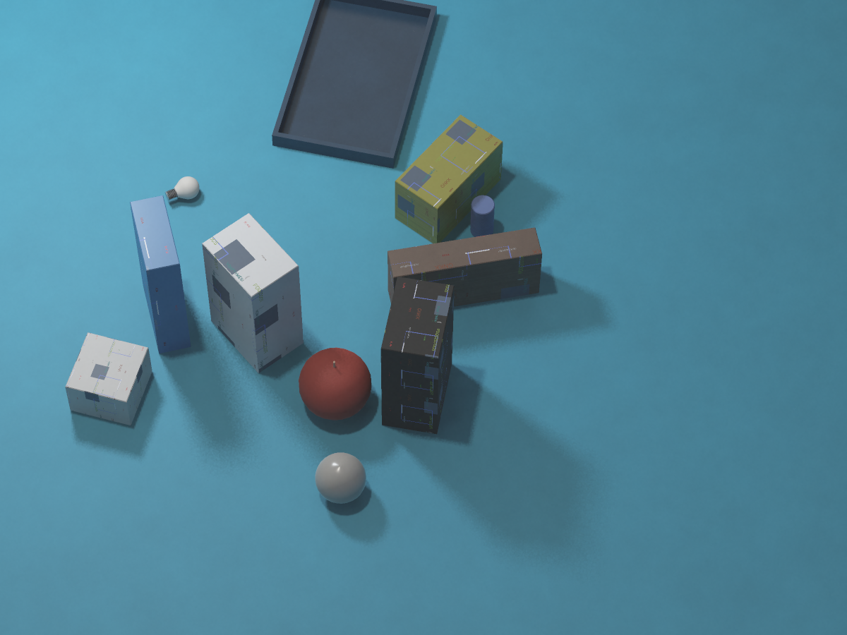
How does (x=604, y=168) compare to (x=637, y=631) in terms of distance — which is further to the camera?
(x=604, y=168)

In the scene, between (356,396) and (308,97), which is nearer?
(356,396)

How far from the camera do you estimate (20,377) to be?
294.2cm

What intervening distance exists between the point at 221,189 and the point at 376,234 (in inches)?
7.76

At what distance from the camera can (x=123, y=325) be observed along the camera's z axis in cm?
297.9

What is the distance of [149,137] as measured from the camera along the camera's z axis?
3123 mm

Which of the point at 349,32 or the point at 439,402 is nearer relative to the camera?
the point at 439,402

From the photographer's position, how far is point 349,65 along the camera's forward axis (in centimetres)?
317.9

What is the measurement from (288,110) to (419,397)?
1.582 ft

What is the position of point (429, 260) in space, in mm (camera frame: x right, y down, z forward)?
(7, -65, 2929)

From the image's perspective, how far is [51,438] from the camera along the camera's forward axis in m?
2.899

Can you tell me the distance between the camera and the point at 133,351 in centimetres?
289.8

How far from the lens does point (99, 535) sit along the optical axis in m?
2.835

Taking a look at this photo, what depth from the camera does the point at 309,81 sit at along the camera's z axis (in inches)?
124.62

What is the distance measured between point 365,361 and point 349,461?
0.558ft

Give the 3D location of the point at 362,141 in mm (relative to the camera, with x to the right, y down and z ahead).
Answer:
(-74, -214, 3118)

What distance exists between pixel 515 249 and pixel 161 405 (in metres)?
0.441

